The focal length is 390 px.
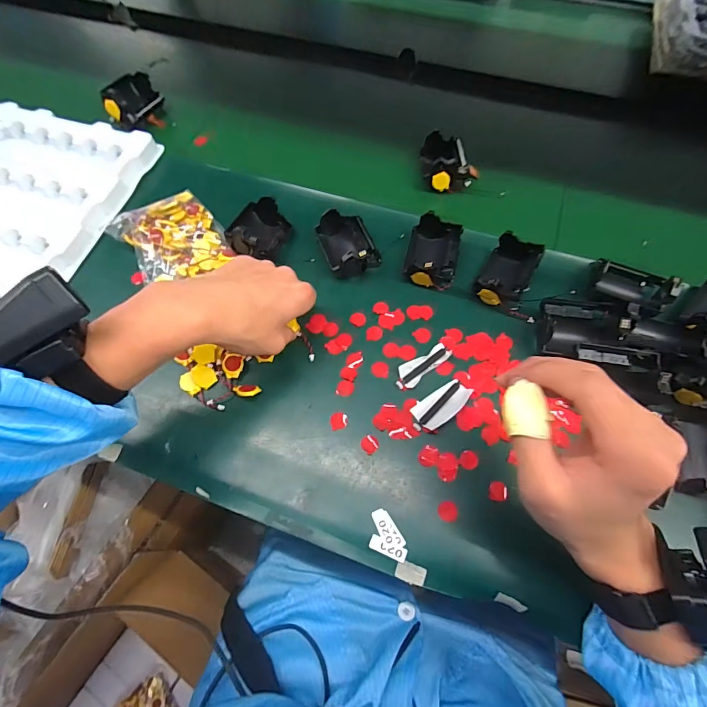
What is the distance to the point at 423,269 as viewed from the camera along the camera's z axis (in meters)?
0.393

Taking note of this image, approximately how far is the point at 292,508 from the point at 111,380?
174mm

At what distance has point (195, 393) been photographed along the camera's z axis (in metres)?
0.371

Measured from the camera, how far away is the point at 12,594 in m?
0.644

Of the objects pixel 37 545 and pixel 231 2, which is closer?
pixel 37 545

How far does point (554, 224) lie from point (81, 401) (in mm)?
503

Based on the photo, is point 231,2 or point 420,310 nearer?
point 420,310

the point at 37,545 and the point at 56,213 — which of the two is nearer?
the point at 56,213

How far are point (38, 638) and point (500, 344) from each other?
800 millimetres

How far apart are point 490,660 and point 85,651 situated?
0.662 metres

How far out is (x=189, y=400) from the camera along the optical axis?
0.370 meters

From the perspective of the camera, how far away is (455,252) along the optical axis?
410 millimetres

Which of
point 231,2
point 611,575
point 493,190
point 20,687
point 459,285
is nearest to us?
point 611,575

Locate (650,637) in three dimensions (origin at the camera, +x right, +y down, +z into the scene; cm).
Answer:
(18.0, 17.2, 23.5)

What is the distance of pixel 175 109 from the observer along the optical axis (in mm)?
578

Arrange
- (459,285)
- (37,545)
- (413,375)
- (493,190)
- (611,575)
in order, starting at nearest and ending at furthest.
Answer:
(611,575) → (413,375) → (459,285) → (493,190) → (37,545)

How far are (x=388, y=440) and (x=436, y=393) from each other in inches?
2.51

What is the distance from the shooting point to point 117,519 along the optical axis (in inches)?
27.81

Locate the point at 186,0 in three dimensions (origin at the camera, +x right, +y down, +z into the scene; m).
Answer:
(-0.401, -0.847, 0.933)

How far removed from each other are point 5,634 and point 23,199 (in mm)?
740

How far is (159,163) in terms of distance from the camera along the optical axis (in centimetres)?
50.3

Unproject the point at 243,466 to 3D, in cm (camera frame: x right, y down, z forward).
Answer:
(-9.8, 10.1, 34.7)

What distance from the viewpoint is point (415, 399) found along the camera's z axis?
367 mm
